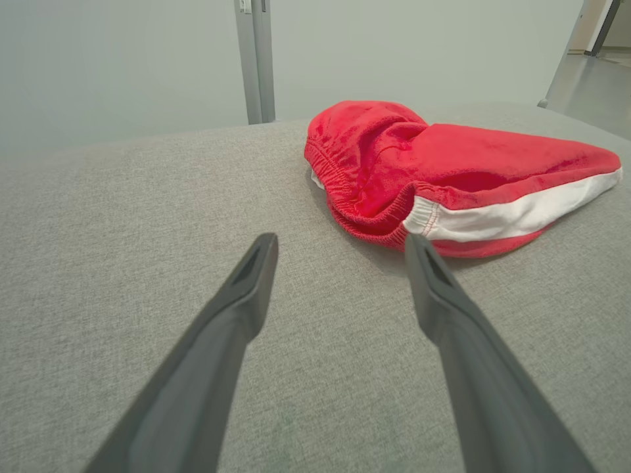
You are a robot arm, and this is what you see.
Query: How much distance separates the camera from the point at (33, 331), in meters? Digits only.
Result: 0.182
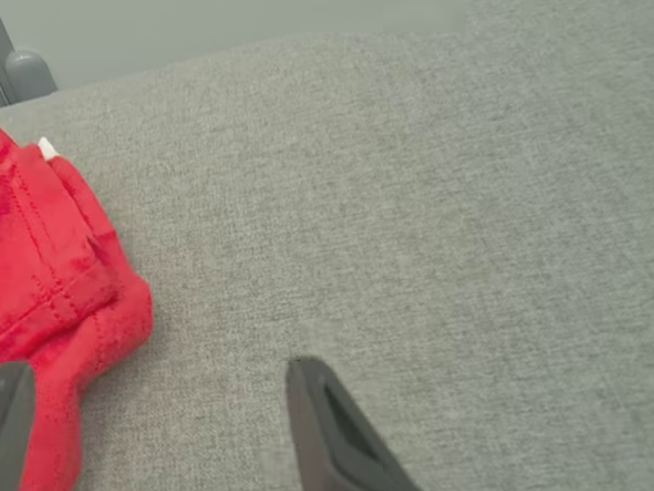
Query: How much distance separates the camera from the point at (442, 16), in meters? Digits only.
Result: 0.309
